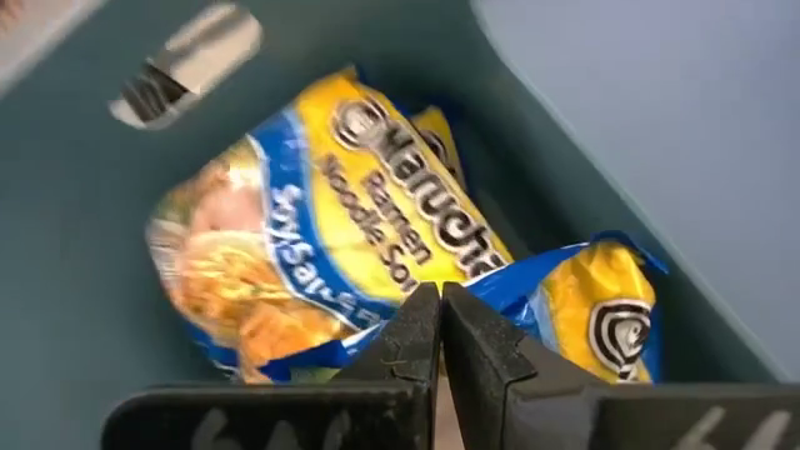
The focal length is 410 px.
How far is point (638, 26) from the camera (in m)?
0.19
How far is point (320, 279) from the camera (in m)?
0.14
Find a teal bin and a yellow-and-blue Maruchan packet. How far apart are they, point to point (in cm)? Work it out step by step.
Teal bin: at (81, 175), depth ≈ 15.3 cm
Yellow-and-blue Maruchan packet: at (326, 218), depth ≈ 15.0 cm
Difference in the image plane ≈ 9.6 cm
Depth difference = 15.3 − 15.0 = 0.3 cm
Total distance = √(difference in the image plane² + depth difference²) = √(9.6² + 0.3²) = 9.6 cm
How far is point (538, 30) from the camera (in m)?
0.21
